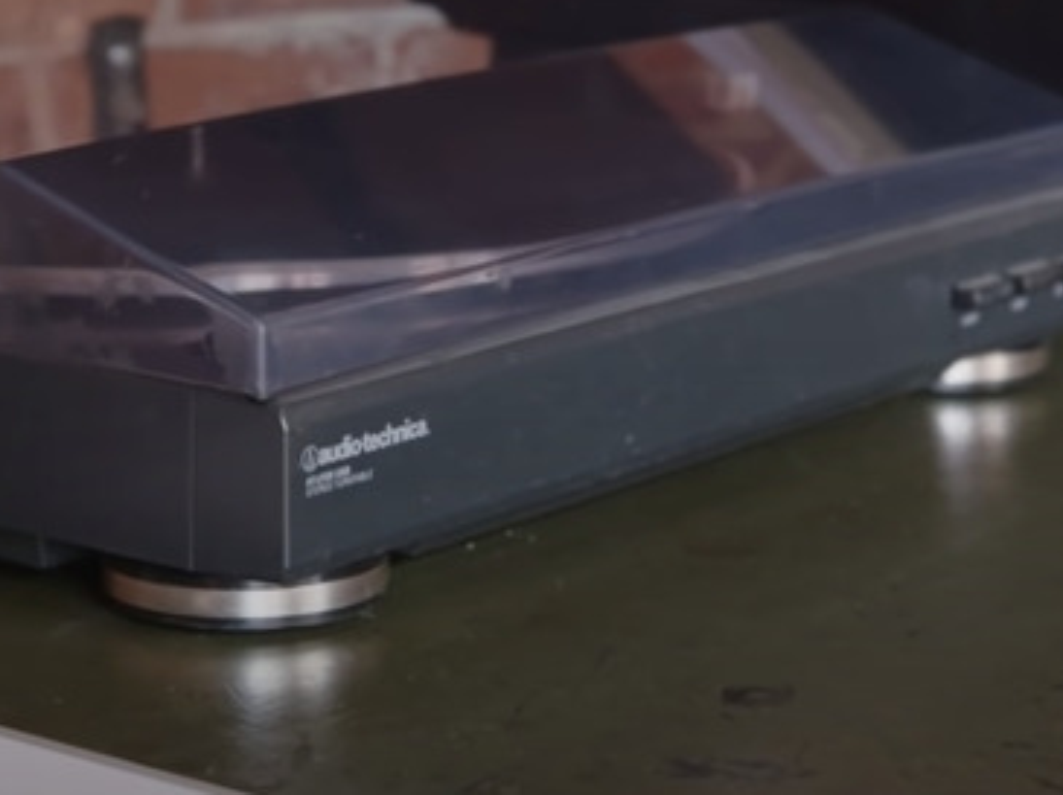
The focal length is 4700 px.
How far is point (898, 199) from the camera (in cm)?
132.3
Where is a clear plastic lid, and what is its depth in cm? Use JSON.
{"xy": [161, 164], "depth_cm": 119.3}
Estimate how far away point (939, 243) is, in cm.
133.1
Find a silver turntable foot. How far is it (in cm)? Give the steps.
Location: (243, 598)
Opposite edges: (106, 592), (380, 595)
Apparent size = √((380 - 106)² + (595 - 592)²) = 274 px
True size ≈ 6.8 cm
Depth = focal length × true size / apparent size = 4700 × 6.8 / 274 = 116.6 cm
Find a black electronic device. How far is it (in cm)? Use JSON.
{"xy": [167, 251], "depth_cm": 114.7}
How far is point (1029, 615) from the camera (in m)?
1.183
